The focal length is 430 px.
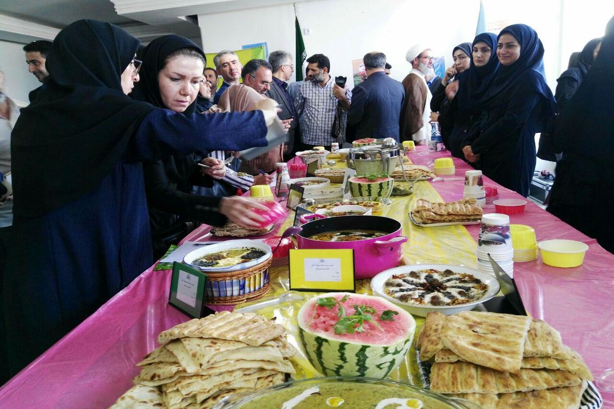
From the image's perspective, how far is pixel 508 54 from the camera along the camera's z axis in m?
3.48

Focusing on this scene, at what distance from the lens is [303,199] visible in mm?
2232

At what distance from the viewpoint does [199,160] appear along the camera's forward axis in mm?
2668

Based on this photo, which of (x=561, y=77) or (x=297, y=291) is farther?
(x=561, y=77)

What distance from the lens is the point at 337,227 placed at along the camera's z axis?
4.62ft

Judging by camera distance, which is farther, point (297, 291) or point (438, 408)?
point (297, 291)

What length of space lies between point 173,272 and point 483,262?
911 mm

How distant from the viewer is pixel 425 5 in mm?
7918

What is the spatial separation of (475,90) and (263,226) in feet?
11.3

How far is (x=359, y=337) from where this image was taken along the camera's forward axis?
0.71 m

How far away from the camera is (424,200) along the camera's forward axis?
2061 millimetres

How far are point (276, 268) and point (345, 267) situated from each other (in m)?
0.40

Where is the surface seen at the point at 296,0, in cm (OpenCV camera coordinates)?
(-20, -397, 830)

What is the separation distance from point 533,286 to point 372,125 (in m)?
4.45

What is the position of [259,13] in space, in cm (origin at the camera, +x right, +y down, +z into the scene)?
(-96, -388, 864)

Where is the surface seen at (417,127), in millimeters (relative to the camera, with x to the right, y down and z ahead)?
(1601, -1113, 6152)

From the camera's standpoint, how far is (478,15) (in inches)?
299

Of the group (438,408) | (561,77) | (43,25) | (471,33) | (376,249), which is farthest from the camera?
(43,25)

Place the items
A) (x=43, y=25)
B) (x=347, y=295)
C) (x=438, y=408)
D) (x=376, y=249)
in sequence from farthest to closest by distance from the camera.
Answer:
(x=43, y=25), (x=376, y=249), (x=347, y=295), (x=438, y=408)

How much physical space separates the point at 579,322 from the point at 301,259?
0.69 m

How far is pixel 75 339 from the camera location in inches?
43.3

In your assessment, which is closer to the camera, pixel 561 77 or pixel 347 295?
pixel 347 295

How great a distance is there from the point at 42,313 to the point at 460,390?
1420 millimetres
